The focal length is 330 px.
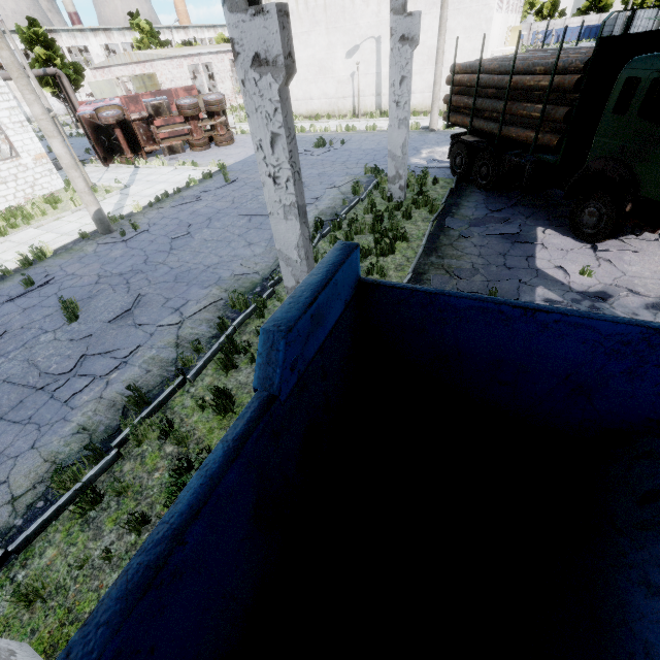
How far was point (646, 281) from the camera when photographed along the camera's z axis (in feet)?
23.0

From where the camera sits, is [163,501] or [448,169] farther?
[448,169]

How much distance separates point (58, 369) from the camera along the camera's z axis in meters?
6.55

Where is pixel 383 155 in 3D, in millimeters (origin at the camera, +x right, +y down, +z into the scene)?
(2660, -8756, 16531)

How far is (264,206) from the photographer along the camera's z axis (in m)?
12.5

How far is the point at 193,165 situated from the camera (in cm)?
1831

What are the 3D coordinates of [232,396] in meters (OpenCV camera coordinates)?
(-1.63, 1.11, 5.50)

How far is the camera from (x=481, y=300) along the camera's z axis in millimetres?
2320

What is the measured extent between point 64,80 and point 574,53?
46.3 meters

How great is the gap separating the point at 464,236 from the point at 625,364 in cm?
776

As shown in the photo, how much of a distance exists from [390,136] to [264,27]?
7.50 m

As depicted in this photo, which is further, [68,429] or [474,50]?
[474,50]

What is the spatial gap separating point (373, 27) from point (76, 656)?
29.8m

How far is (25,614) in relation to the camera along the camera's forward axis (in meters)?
3.68

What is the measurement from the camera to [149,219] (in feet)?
42.2

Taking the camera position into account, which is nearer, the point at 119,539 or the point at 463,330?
the point at 463,330

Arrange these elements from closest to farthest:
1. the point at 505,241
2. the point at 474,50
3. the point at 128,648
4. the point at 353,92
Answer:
the point at 128,648 → the point at 505,241 → the point at 474,50 → the point at 353,92

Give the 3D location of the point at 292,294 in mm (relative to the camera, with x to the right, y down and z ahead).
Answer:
(-238, -225, 2086)

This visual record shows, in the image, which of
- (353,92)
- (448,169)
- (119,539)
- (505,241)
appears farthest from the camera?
(353,92)

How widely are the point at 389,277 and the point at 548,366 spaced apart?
5867 millimetres

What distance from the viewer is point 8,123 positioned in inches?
608

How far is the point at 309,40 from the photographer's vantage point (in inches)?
936

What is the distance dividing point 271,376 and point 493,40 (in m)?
30.6
